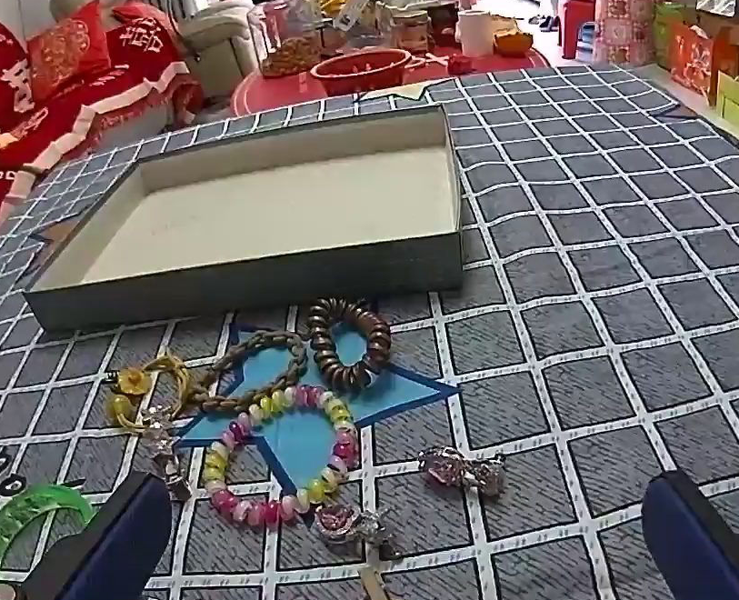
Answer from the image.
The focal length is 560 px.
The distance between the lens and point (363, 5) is 1.3 m.
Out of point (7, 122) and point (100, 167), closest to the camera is point (100, 167).
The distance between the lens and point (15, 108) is 1.8 m.
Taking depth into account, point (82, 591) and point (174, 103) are 2.6 m apart.
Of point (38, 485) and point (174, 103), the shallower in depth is point (38, 485).
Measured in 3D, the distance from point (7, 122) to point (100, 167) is 1.6 m.
